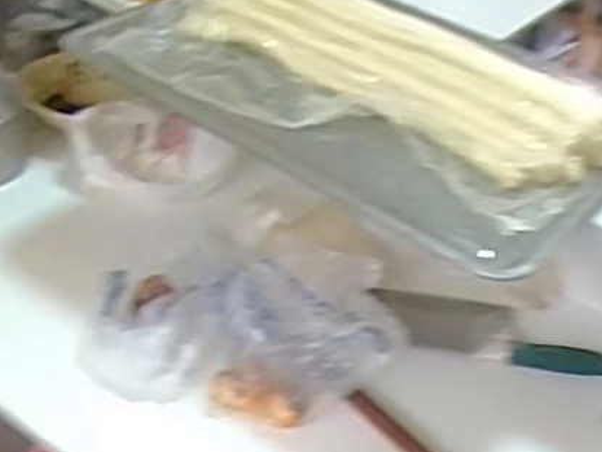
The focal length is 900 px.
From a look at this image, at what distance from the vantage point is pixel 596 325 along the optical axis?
42.56 inches

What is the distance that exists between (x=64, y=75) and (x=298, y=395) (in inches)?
25.53

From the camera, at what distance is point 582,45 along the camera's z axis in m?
2.237

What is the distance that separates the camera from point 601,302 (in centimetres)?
107.4

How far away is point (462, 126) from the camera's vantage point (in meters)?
0.897

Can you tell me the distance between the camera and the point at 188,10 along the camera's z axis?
1.044m

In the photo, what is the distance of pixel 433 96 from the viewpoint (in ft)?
3.024

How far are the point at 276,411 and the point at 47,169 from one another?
1.611 ft

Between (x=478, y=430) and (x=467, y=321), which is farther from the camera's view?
(x=467, y=321)

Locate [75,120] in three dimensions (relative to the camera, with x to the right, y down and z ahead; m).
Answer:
(-0.285, -0.132, 1.178)

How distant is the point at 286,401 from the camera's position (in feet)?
3.010

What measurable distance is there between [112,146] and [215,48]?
0.260 meters

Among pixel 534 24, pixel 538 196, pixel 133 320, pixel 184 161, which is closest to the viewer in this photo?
pixel 538 196

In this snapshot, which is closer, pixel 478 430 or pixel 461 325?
pixel 478 430

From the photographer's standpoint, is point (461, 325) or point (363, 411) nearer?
point (363, 411)

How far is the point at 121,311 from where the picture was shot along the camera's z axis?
0.998 meters

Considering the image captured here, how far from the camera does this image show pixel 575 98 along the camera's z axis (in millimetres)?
892

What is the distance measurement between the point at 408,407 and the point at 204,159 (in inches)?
19.42

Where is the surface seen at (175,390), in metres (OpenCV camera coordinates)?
(-0.129, 0.170, 0.930)

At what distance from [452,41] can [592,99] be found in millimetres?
165

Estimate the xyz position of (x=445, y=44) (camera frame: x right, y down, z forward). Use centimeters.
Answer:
(15.4, -19.1, 96.2)

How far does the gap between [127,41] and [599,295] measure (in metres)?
0.624

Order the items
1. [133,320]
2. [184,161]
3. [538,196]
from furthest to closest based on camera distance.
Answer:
[184,161] → [133,320] → [538,196]
